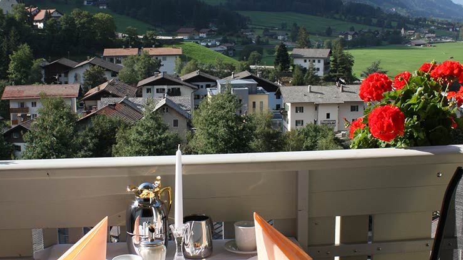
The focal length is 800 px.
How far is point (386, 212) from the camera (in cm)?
256.1
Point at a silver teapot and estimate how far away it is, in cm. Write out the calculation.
Location: (147, 214)
Opposite edges: (134, 253), (159, 177)
Size in pixels = sqrt((159 - 134)^2 + (253 - 177)^2) = 80 px
Real size: about 22.3 cm
Depth = focal length * real size / size in pixels = 800 * 22.3 / 80 = 223.0 cm
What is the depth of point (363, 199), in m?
2.535
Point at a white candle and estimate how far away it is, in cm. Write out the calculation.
Location: (178, 190)
Opposite edges: (177, 226), (178, 147)
Size in pixels = sqrt((178 - 177)^2 + (226 - 147)^2) = 79 px
Real size: about 21.5 cm
Depth = focal length * real size / size in pixels = 800 * 21.5 / 79 = 217.7 cm
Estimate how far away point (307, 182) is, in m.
2.481
